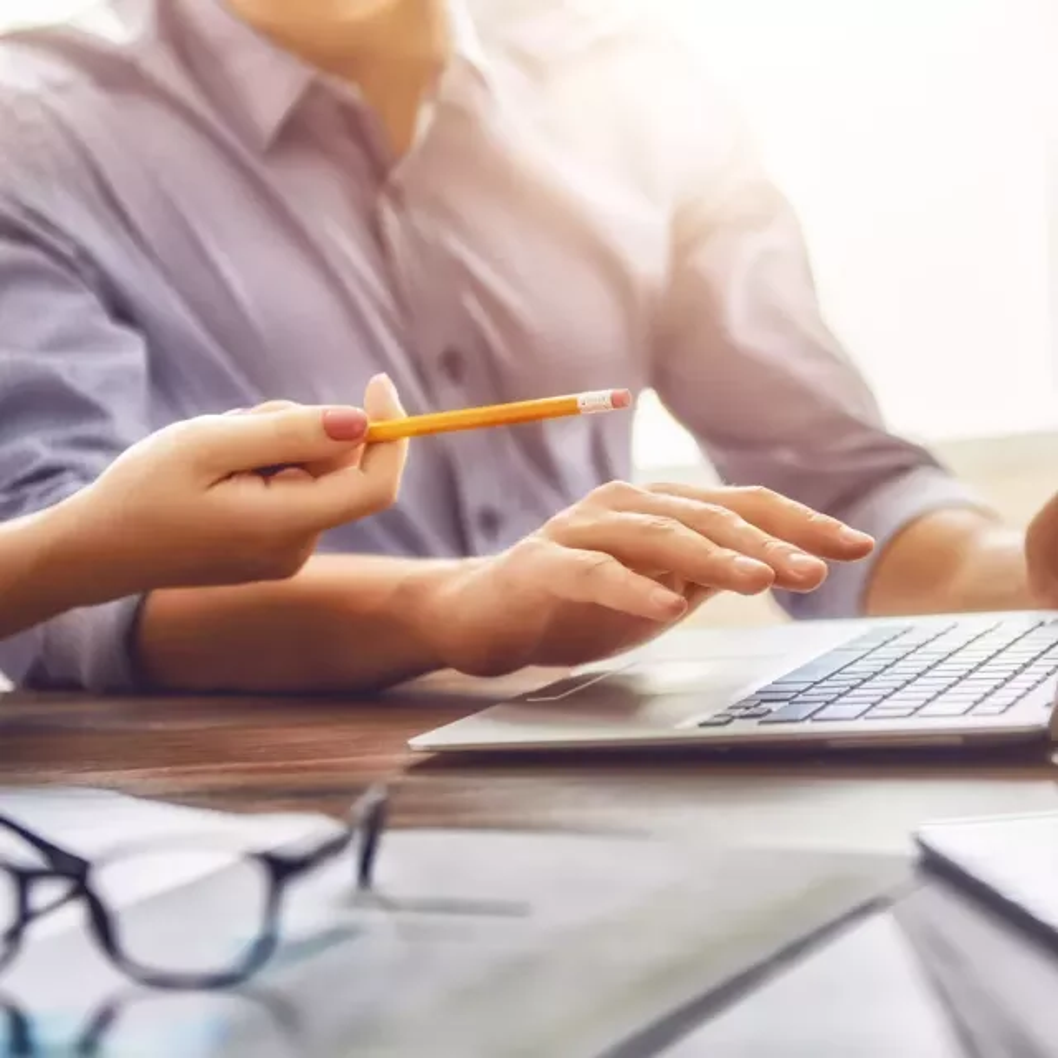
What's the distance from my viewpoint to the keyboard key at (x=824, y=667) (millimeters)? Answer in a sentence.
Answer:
In this image, the depth of the keyboard key at (x=824, y=667) is roughly 917mm.
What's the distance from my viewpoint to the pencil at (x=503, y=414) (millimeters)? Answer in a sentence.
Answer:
In this image, the depth of the pencil at (x=503, y=414) is roughly 920mm.
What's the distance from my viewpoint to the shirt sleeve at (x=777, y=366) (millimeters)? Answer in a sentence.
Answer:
In this image, the depth of the shirt sleeve at (x=777, y=366) is roughly 1352mm.
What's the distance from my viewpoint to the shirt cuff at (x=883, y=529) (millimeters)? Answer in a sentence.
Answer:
In this image, the depth of the shirt cuff at (x=883, y=529) is roughly 1260mm.
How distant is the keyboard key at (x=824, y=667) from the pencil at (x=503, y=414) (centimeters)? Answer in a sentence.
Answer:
Going straight from the pencil at (x=503, y=414) to the keyboard key at (x=824, y=667) covers 18.0cm.
